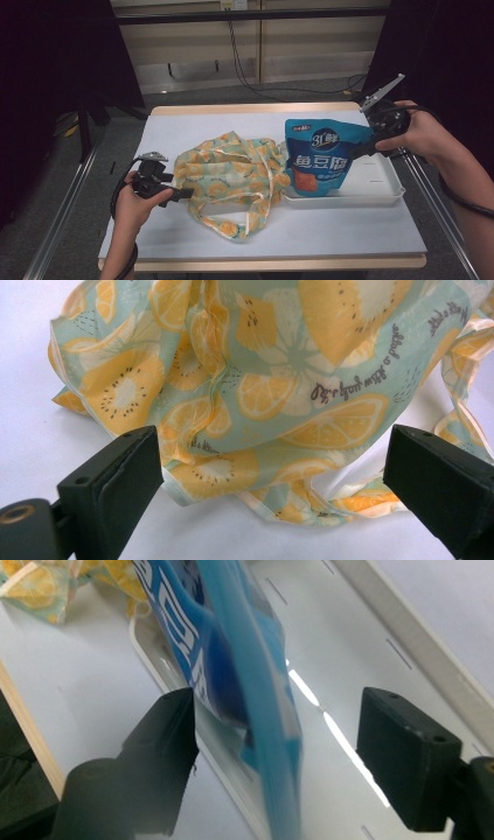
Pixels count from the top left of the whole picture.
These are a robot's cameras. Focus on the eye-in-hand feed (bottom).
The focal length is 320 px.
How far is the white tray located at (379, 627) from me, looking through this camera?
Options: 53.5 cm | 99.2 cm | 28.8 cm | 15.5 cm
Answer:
28.8 cm
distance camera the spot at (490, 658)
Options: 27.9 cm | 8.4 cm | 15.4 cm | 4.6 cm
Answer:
27.9 cm
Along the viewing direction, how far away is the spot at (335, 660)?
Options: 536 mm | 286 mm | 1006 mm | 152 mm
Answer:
286 mm
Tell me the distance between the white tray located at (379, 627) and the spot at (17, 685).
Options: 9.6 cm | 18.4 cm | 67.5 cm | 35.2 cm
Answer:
35.2 cm
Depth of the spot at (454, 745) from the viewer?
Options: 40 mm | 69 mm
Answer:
69 mm
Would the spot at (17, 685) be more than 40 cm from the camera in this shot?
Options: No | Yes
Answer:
No
